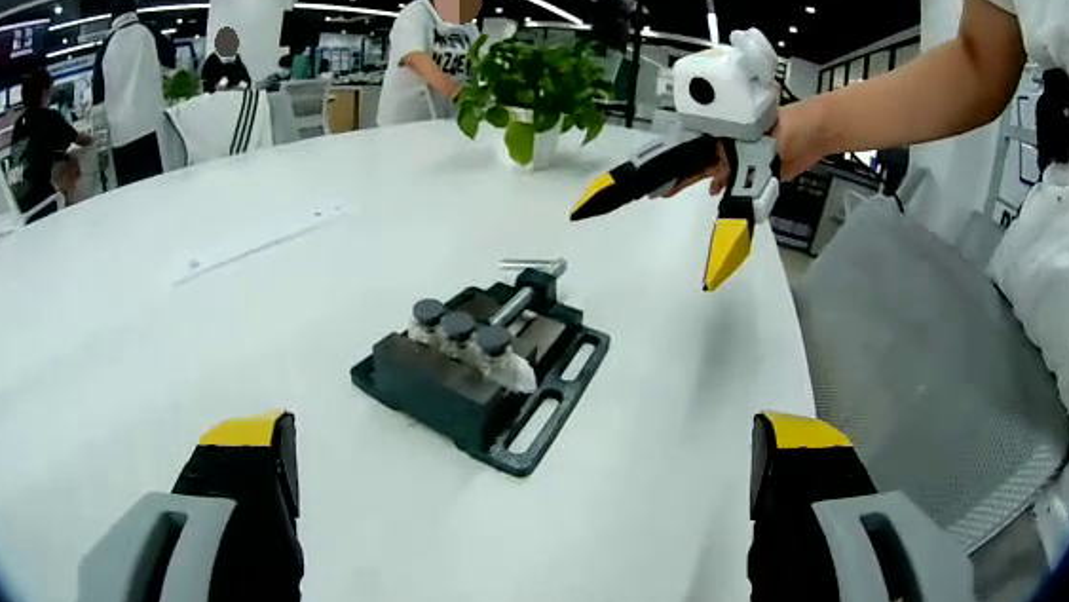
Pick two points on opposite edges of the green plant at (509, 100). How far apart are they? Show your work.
Physical size ≈ 27.8 cm
Edge pixels: (458, 99), (595, 102)
Size in the image = √((595 - 458)² + (102 - 99)²) = 137 px
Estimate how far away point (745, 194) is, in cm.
23.2
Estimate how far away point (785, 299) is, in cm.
42.9
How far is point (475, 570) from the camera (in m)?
0.143
